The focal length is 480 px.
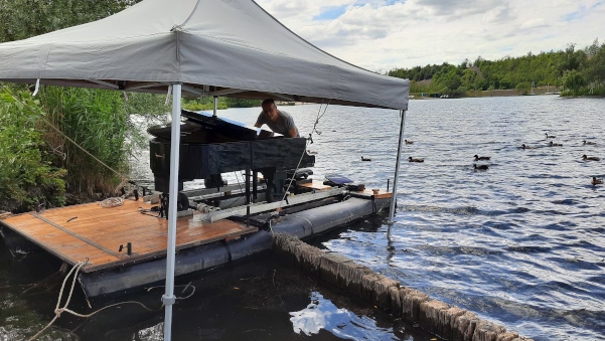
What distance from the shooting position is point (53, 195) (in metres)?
9.46

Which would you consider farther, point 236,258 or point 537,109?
point 537,109

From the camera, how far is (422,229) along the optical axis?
34.1 feet

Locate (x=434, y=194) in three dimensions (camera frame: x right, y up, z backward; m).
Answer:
(3.98, -0.73, -14.63)

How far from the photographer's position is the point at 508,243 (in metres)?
9.50

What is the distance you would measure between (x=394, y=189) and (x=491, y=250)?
212 centimetres

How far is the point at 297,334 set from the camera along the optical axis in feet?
17.5

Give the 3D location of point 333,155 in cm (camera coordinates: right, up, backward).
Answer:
(171, 83, -2657)

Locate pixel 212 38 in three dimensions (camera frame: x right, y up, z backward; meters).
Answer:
(-0.84, 1.24, -4.53)

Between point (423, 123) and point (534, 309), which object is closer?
point (534, 309)

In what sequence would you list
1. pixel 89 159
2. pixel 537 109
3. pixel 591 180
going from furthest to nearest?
pixel 537 109 > pixel 591 180 > pixel 89 159

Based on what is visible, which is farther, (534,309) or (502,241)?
(502,241)

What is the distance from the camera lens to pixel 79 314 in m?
5.06

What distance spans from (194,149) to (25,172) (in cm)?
423

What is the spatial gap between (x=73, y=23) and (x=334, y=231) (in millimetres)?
9403

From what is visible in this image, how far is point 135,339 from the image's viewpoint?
5.06 m

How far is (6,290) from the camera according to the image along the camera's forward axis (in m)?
6.13

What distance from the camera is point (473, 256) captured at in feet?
28.5

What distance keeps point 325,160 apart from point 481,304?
18069 millimetres

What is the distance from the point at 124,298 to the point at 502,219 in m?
8.85

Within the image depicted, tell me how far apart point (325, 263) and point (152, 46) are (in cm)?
379

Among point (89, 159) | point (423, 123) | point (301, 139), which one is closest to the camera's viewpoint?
point (301, 139)

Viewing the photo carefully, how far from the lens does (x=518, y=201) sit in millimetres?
13457
